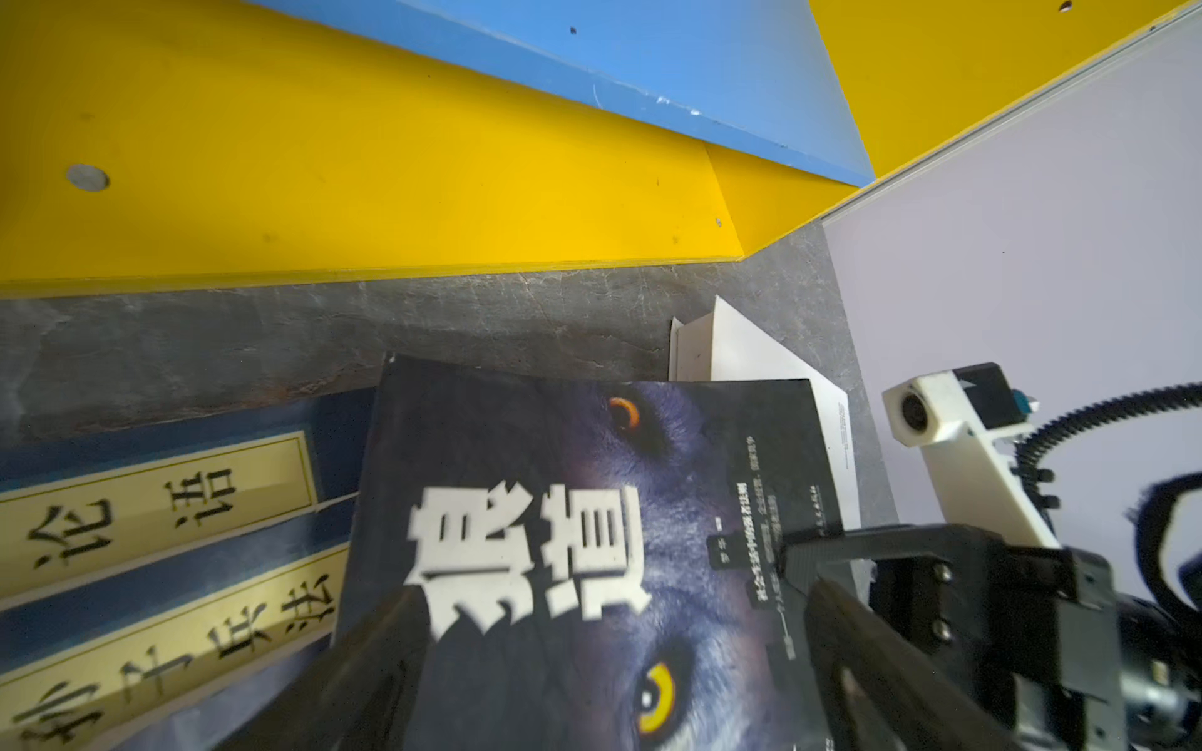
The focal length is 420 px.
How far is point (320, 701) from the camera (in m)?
0.06
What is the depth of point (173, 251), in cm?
15.9
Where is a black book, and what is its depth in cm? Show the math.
Pixel: (582, 512)
Opposite edges: (350, 550), (776, 574)
Span in pixels = sqrt((776 - 350)^2 + (574 - 550)^2) = 427 px
Actual span: about 17.1 cm
Distance = focal length * actual span / span in pixels = 420 * 17.1 / 427 = 16.8 cm
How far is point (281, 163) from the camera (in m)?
0.19
